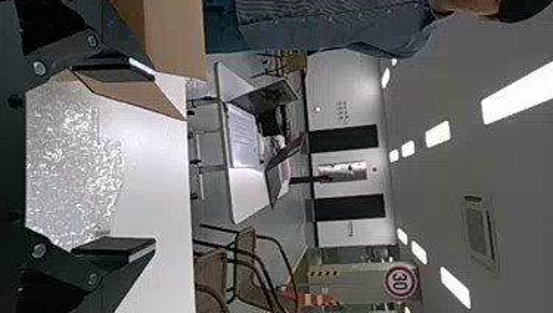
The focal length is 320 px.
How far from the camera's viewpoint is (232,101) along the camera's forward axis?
3.903 ft

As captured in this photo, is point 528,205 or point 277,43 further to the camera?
point 528,205

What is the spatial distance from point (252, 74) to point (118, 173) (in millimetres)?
4143

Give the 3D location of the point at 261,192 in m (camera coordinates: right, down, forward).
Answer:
(-0.068, 0.174, 1.545)

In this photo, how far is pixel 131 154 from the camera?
18.38 inches

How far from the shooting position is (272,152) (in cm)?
182.4

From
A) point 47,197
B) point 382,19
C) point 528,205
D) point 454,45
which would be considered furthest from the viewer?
point 454,45

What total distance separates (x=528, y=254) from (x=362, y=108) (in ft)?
17.292

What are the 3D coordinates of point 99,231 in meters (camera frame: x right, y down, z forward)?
(-0.187, 0.079, 0.348)

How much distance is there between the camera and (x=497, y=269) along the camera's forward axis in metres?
3.346

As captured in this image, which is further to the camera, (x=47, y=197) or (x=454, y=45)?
(x=454, y=45)

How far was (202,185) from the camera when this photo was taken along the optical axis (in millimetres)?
2381

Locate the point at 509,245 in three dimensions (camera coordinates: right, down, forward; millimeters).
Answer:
(2340, 897, 3058)

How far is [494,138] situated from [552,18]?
1.302m

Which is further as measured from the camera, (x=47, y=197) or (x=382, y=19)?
(x=382, y=19)

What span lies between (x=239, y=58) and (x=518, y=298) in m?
3.928

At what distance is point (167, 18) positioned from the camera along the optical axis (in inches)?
13.28

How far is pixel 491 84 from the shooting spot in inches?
124.36

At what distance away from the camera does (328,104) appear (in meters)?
7.742

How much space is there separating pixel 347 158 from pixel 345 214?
143.2 cm

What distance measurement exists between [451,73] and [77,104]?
15.654 feet

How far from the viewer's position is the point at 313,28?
3.339 feet

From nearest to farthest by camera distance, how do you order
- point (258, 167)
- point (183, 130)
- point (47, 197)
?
point (47, 197)
point (183, 130)
point (258, 167)
